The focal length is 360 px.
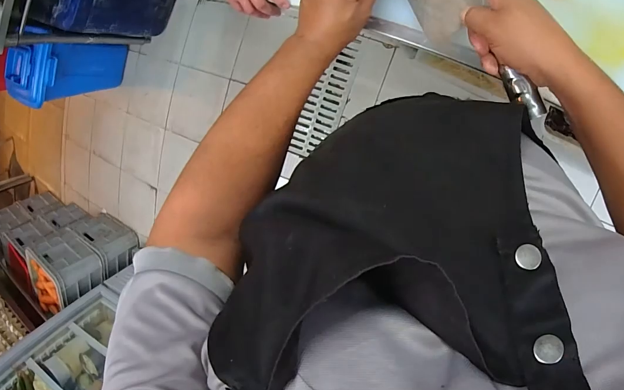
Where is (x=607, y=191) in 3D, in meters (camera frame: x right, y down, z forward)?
(0.263, -0.004, 0.246)

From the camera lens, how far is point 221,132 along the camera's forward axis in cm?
32.5

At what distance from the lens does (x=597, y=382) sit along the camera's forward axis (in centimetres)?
10.8

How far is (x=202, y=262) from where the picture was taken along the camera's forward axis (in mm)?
266

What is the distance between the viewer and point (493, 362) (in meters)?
0.134

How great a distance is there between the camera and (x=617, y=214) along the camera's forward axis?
0.240 meters

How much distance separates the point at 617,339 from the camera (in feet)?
0.381

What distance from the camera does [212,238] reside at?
0.957 feet

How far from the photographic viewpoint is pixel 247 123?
0.332 metres

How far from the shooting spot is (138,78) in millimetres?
1465

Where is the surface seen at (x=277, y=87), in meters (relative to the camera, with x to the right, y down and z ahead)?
(-0.037, -0.105, 0.348)
